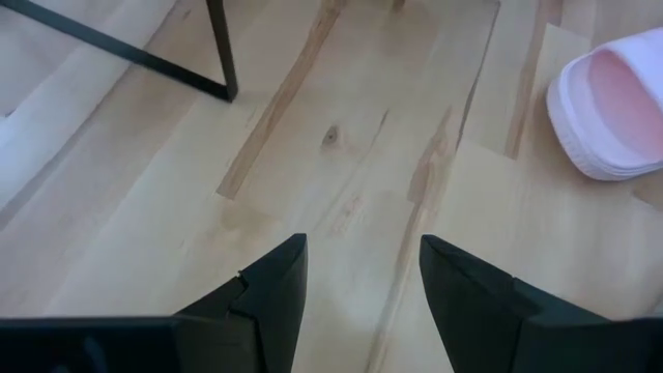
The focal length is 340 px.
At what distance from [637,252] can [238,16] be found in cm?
33.1

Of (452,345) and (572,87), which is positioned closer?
(452,345)

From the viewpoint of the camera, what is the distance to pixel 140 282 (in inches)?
7.04

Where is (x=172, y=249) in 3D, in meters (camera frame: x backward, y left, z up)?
(-0.187, 0.091, -0.034)

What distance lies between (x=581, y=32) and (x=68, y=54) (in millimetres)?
413

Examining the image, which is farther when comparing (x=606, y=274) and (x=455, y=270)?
(x=606, y=274)

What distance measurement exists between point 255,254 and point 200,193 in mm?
50

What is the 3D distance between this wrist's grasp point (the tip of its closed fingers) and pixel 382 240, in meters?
0.10

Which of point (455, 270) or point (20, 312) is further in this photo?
point (20, 312)

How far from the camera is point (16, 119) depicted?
201mm

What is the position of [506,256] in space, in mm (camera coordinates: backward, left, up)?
(-213, -110, -43)

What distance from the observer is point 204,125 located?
21.7cm

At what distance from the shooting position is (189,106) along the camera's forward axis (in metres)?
0.22

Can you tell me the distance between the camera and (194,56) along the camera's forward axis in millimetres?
235

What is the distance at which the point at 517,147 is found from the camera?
24.5 centimetres

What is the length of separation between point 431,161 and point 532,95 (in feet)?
0.37

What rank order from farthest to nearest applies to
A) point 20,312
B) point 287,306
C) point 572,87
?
1. point 572,87
2. point 20,312
3. point 287,306

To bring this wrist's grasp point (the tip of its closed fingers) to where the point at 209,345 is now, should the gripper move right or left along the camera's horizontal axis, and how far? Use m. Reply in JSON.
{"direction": "left", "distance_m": 0.025}

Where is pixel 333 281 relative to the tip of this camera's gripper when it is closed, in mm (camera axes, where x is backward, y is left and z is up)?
(-84, 11, -34)

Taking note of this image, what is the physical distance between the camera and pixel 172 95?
22.1 centimetres

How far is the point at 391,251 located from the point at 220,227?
10.3 centimetres

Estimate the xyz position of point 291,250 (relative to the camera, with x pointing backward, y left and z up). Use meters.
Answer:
(-0.091, 0.012, -0.016)

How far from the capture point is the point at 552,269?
21.4 centimetres

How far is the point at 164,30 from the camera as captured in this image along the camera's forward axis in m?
0.24

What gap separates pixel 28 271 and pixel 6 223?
31mm

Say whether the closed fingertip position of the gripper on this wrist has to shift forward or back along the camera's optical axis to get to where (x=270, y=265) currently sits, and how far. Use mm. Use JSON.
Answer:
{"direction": "back", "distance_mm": 30}

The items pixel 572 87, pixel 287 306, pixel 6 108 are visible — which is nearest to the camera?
pixel 287 306
